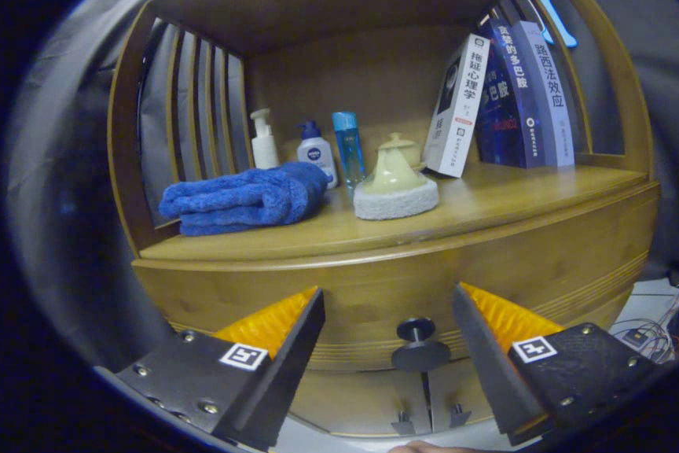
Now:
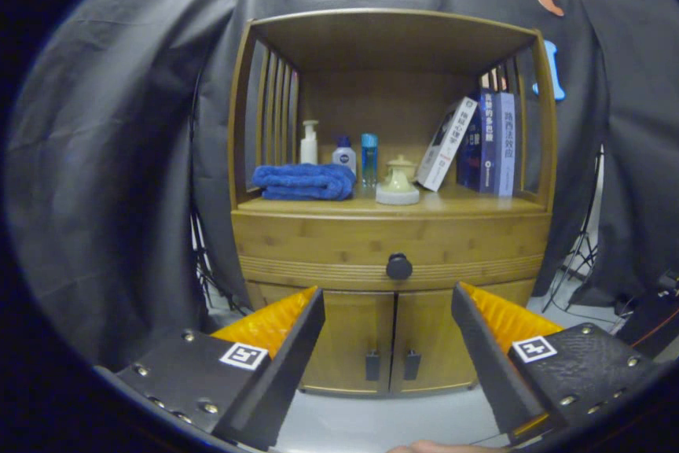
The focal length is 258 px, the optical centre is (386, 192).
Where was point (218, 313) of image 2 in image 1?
hidden
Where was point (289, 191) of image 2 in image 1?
[208, 220]
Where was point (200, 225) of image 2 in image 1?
hidden
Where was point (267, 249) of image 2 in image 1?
[188, 317]
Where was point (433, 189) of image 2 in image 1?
[455, 176]
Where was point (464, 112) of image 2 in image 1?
[475, 53]
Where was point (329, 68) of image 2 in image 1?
[278, 43]
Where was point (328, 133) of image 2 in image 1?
[291, 125]
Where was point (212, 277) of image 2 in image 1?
hidden
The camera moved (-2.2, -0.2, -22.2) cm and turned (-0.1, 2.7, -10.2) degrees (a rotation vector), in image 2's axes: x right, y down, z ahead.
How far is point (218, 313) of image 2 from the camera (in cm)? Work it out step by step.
Match in image 1: hidden, so can't triangulate
Estimated depth ≈ 80.8 cm
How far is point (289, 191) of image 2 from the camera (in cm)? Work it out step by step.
Match in image 1: (208, 220)
Lens distortion: too large to triangulate
Estimated depth ≈ 42.8 cm
